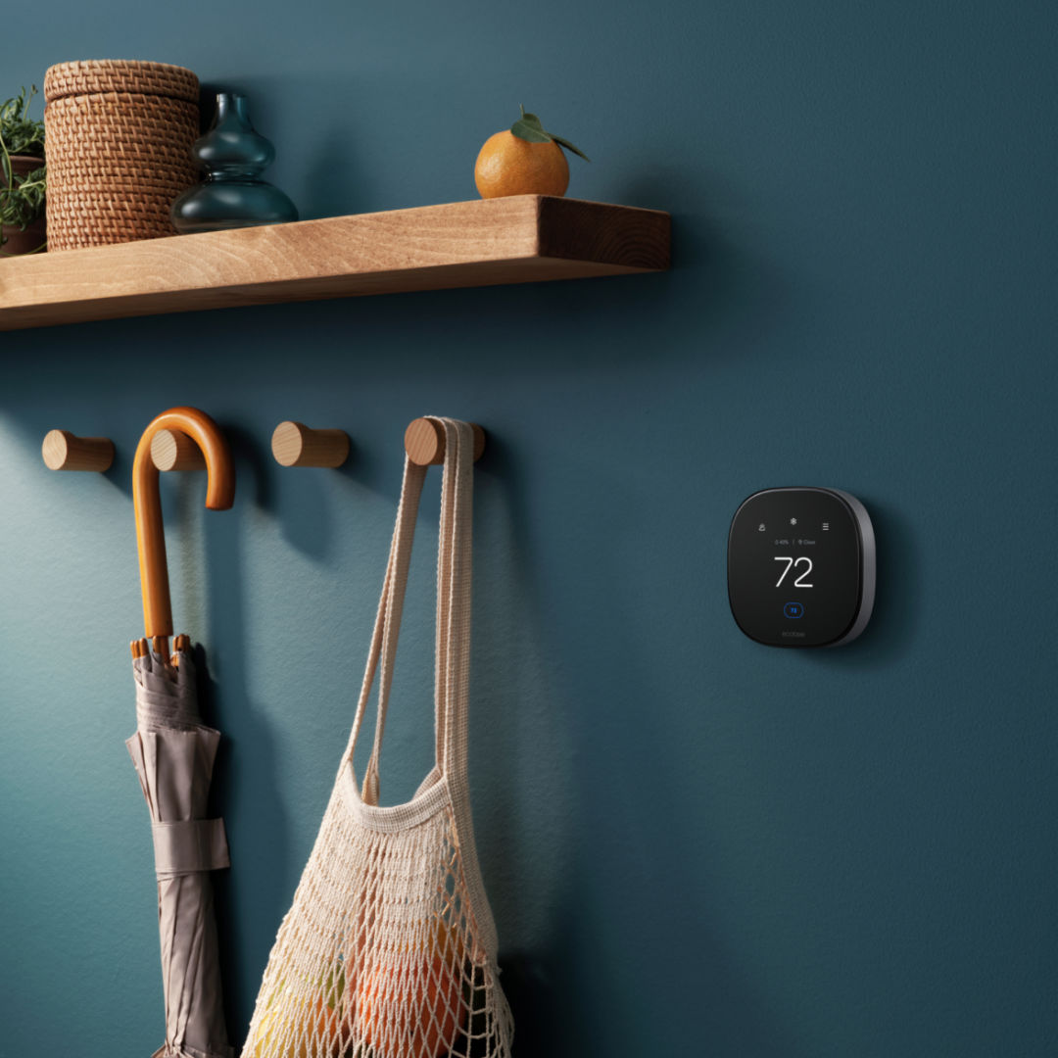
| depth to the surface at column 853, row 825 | 1.17 metres |
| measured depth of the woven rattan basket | 1.34 metres |
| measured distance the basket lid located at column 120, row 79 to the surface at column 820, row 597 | 0.62 metres |
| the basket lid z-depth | 1.34 metres |
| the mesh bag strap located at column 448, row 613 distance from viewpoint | 1.26 metres |
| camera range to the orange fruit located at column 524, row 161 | 1.16 metres |
